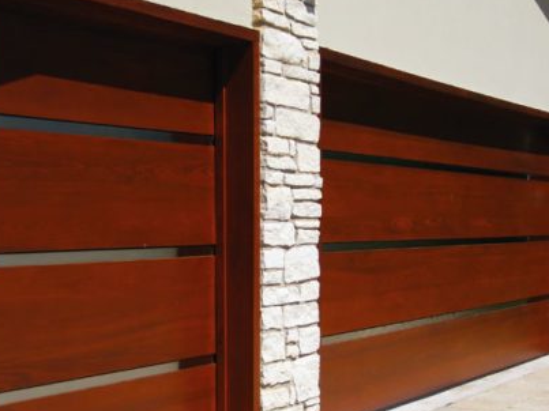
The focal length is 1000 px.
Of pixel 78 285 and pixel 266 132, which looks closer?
pixel 78 285

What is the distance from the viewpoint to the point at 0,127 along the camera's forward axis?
4606 millimetres

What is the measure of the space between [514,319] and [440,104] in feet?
8.58

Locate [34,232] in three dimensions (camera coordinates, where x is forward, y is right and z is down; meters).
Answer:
(4.71, -1.14, 0.13)

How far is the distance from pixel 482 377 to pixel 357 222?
282 cm

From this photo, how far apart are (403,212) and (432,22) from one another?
1.58 meters

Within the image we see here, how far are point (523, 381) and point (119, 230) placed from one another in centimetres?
514

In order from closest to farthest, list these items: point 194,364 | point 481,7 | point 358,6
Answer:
point 194,364
point 358,6
point 481,7

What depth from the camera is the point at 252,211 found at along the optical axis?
226 inches

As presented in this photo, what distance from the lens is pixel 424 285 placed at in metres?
8.20

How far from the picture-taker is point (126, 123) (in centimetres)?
525

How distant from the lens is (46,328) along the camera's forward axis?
15.7 feet

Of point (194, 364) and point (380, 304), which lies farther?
point (380, 304)

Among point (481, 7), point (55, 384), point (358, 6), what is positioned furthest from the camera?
point (481, 7)

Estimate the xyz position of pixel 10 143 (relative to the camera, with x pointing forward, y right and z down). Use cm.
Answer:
(461, -123, -29)

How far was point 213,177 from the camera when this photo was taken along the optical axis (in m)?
5.89

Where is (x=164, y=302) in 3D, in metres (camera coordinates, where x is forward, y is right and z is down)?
(5.48, -0.61, 0.54)

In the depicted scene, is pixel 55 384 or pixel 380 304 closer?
pixel 55 384

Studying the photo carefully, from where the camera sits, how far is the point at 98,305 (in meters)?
5.06

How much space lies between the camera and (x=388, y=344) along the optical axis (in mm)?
7690

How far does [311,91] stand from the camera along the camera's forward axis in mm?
6286

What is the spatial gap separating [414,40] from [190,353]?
3.42 m

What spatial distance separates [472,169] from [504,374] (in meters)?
1.97
